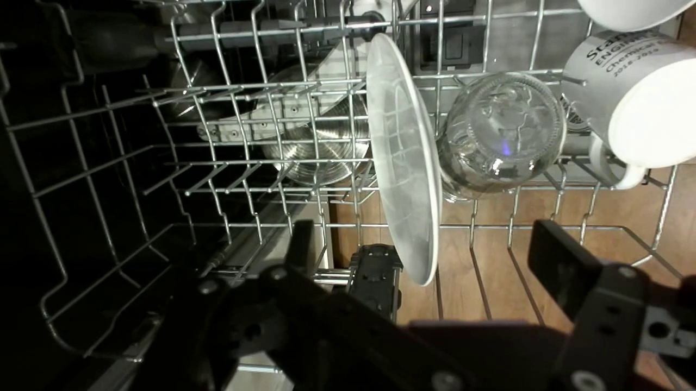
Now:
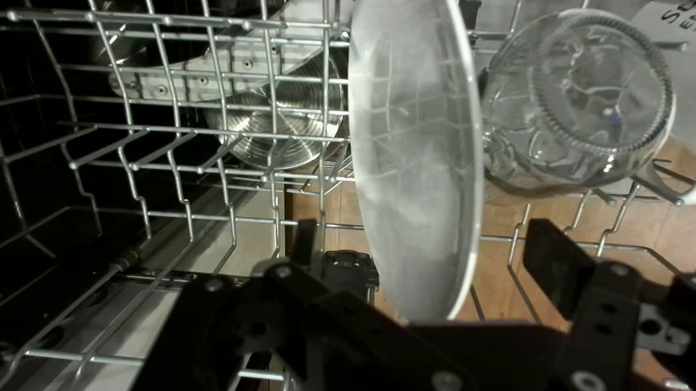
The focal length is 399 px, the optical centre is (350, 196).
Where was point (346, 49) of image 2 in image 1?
[364, 94]
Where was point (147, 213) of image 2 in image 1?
[228, 224]
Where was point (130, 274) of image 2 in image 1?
[220, 270]
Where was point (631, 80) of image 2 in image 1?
[535, 113]
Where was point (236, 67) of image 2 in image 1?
[286, 113]
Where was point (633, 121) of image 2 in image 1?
[537, 139]
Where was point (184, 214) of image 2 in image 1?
[254, 224]
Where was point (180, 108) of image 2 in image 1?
[249, 146]
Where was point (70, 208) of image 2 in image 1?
[174, 224]
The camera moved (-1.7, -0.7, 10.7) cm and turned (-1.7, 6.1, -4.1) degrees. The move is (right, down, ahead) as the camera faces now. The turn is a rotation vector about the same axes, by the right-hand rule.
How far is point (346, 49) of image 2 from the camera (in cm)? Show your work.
Match in image 1: (364, 94)
Lens distortion: small
Without the rotation = (364, 94) rotated by (1.7, -6.1, 4.1) degrees = (329, 81)
Parallax in y = 81 - 49 = 32 px
Pixels from centre = 81 - 196 = -115 px
Depth = (focal length · move down - pixels from centre · move ahead) / parallax = (399 · (-0.7) - (-115) · 10.7) / 32 = (-279.3 - (-1230.5)) / 32 = 951.2 / 32 = 29.7 cm
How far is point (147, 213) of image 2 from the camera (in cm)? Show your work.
Match in image 1: (228, 224)
Lens distortion: small
Without the rotation = (228, 224) rotated by (1.7, -6.1, 4.1) degrees = (179, 202)
Parallax in x = 179 - 147 = 32 px
Pixels from centre = 179 - 350 = -171 px
Depth = (focal length · move right - pixels from centre · move ahead) / parallax = (399 · (-1.7) - (-171) · 10.7) / 32 = (-678.3 - (-1829.7)) / 32 = 1151.4 / 32 = 36.0 cm
